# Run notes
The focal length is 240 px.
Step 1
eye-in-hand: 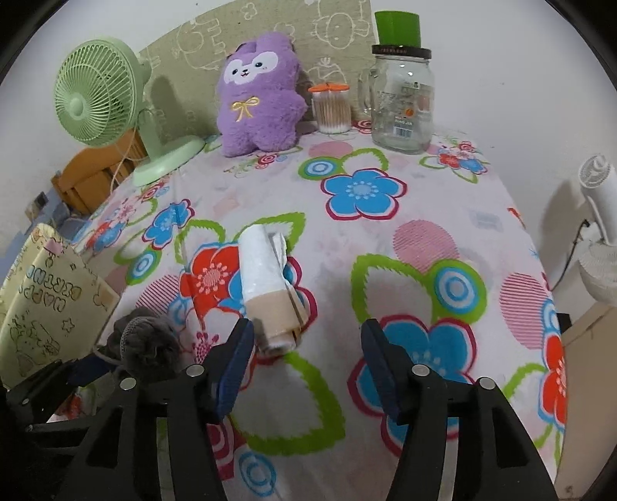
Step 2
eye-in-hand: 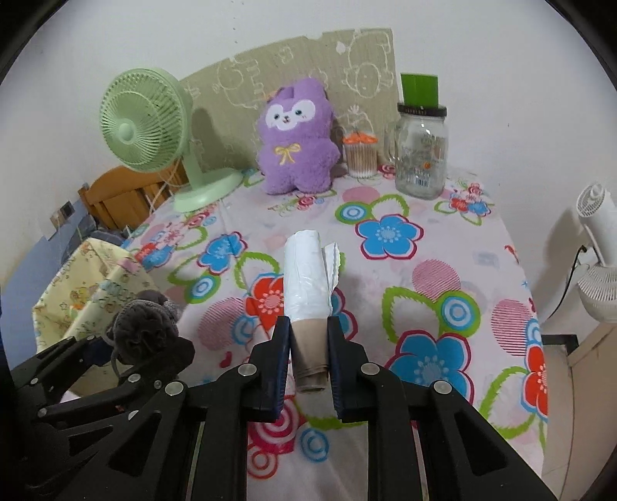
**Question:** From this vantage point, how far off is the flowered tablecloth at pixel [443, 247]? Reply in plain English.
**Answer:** 24.4 cm or so.

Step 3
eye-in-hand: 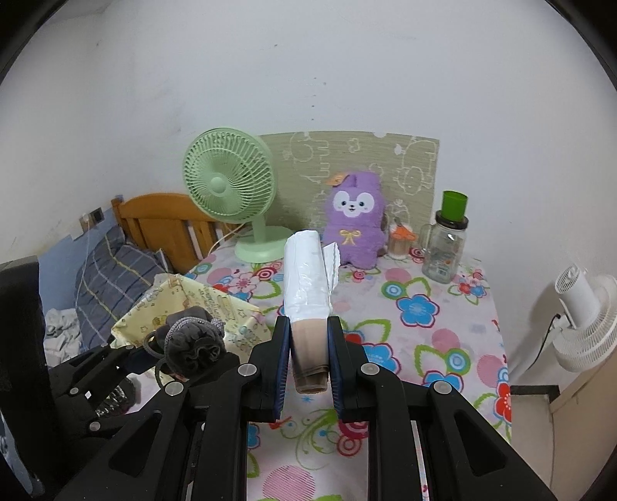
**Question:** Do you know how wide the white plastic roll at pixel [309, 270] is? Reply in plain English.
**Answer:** The white plastic roll at pixel [309, 270]: about 2.5 cm.

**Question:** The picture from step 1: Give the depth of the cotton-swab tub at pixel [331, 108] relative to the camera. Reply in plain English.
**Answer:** Around 29.2 cm.

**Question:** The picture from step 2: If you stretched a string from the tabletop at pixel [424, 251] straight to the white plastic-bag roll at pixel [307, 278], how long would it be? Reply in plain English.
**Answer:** They're about 17.5 cm apart.

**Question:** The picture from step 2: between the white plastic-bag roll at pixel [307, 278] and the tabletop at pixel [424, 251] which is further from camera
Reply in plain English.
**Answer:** The tabletop, it's more distant.

